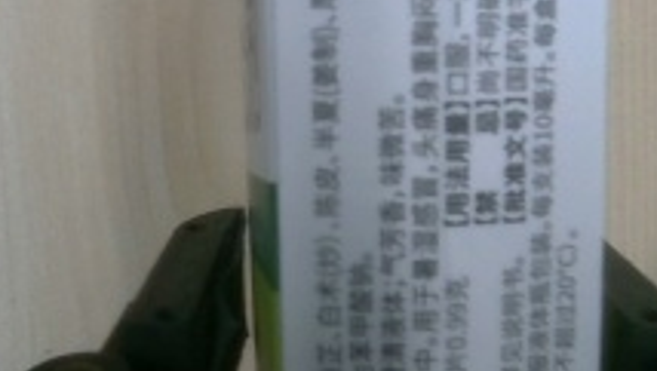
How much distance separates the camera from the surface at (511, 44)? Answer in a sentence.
In this image, the depth of the surface at (511, 44) is roughly 0.071 metres.
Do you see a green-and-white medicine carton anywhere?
Yep
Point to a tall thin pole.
I don't see any tall thin pole in this image.
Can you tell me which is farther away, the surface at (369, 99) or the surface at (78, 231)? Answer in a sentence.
Depth comparison of the surface at (369, 99) and the surface at (78, 231): the farther is the surface at (78, 231).
